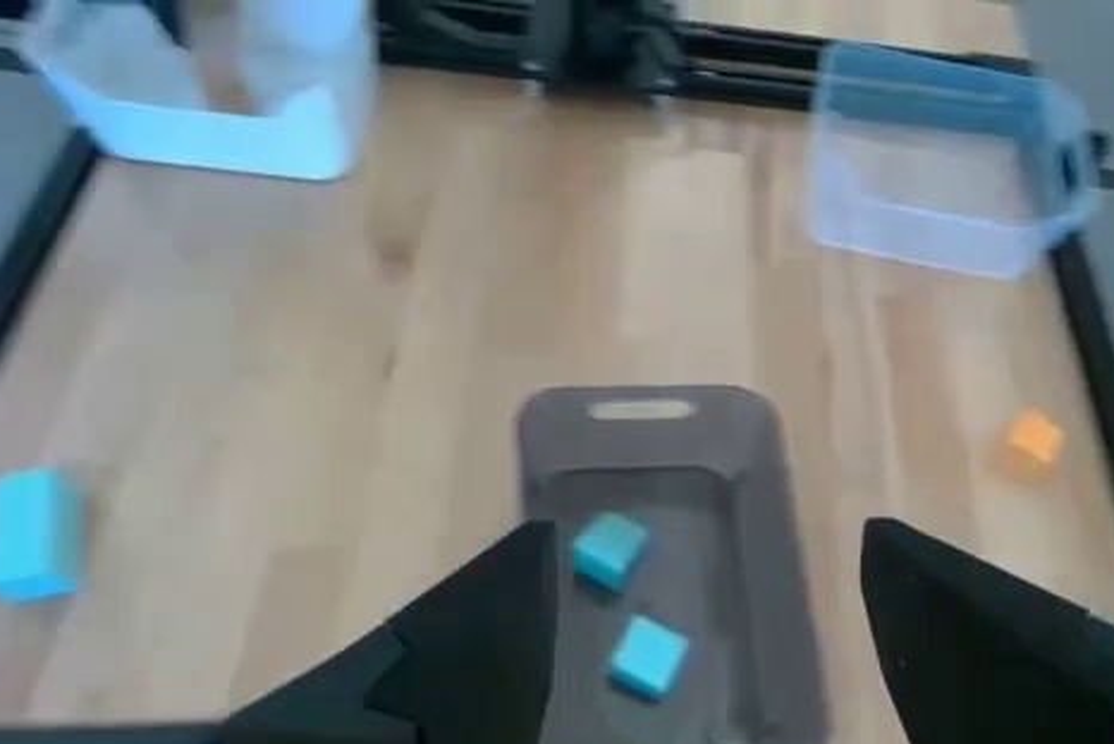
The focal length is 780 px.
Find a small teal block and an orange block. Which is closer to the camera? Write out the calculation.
Small teal block: pixel (32, 541), depth ~ 39.8 cm
Orange block: pixel (1036, 438), depth ~ 49.6 cm
Depths: 39.8 < 49.6
Answer: small teal block
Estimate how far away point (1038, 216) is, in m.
0.613
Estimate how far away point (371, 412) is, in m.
0.487
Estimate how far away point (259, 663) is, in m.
0.410
